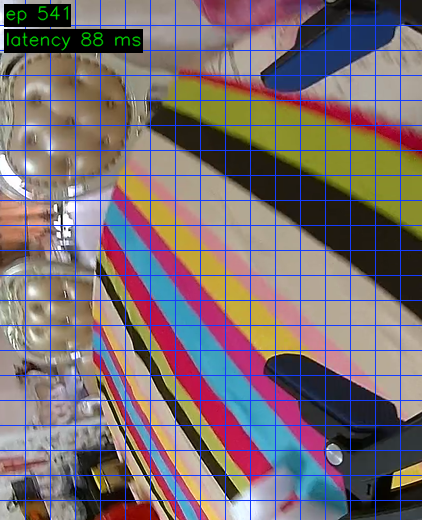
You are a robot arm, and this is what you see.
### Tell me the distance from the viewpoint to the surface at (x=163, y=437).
21.2 inches.

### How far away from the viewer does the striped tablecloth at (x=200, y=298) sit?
14.8 inches.

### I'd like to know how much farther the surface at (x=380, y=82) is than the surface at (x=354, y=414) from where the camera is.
3.5 inches.

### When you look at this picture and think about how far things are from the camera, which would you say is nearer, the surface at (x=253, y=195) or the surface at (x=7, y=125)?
The surface at (x=253, y=195).

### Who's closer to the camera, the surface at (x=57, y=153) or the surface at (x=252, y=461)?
The surface at (x=252, y=461).

